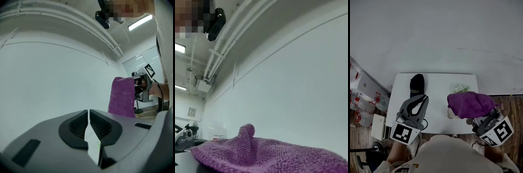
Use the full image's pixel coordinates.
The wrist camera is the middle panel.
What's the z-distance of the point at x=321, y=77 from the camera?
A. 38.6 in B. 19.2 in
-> B
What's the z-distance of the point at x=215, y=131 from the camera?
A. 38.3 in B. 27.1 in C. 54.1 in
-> A
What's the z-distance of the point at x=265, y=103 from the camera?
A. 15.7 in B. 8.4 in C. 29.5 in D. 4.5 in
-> C
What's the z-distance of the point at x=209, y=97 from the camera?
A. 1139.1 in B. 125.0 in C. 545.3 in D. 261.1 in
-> B
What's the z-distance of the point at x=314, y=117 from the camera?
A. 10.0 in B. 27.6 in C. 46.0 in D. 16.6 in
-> D
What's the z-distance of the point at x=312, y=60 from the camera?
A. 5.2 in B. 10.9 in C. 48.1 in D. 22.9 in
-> D
